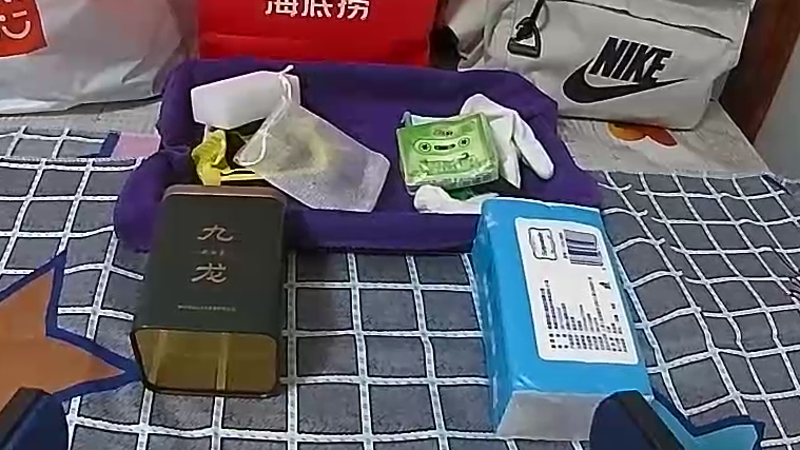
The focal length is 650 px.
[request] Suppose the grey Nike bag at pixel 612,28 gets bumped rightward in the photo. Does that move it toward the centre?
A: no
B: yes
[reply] A
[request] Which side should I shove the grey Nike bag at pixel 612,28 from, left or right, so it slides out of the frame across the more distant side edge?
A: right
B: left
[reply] A
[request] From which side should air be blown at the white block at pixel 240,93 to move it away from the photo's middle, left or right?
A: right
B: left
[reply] A
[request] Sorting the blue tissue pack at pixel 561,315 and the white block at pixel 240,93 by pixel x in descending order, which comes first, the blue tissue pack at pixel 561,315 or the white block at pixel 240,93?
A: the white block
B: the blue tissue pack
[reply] B
